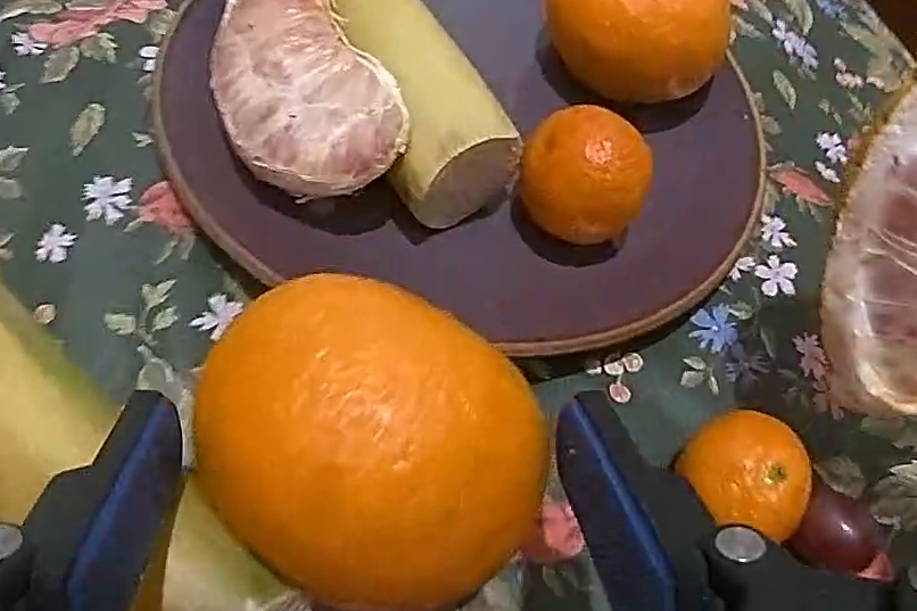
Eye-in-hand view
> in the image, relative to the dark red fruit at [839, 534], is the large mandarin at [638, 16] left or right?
left
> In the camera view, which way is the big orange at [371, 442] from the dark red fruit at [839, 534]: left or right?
left
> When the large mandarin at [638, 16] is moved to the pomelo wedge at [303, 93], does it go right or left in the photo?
left
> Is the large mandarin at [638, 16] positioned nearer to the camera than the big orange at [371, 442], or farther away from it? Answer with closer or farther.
farther
